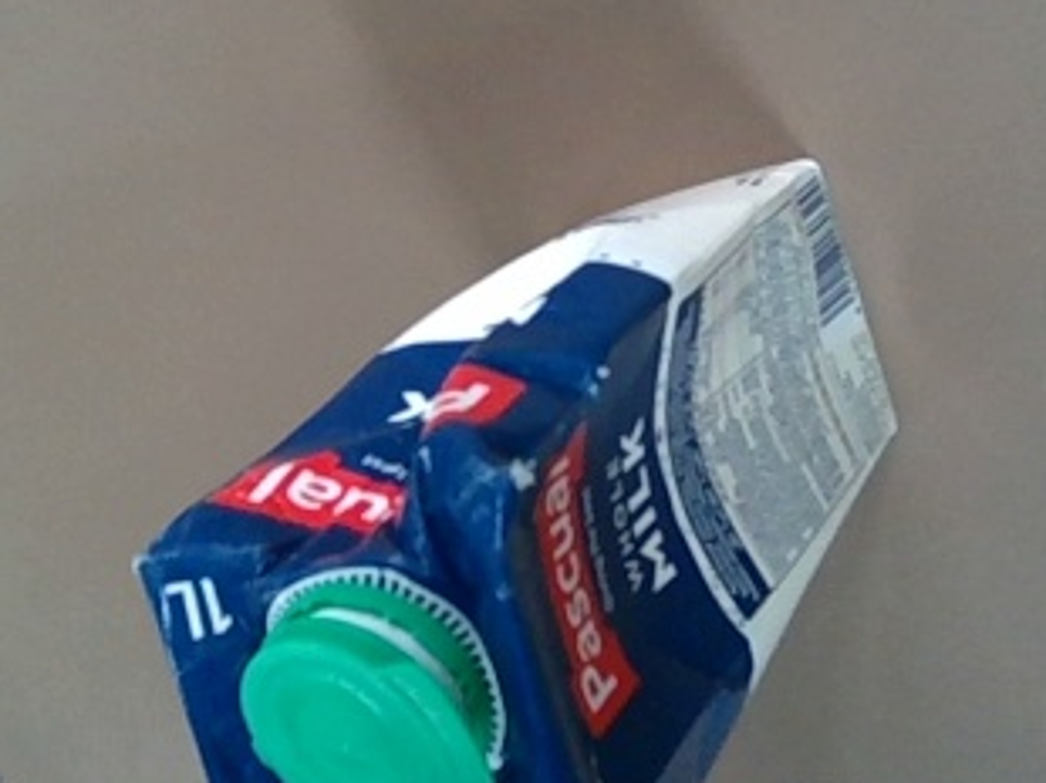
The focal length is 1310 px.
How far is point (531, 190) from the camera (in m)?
0.33
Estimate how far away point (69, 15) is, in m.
0.36
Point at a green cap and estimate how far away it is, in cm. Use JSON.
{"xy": [372, 710], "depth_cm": 14.8}
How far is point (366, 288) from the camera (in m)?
0.35
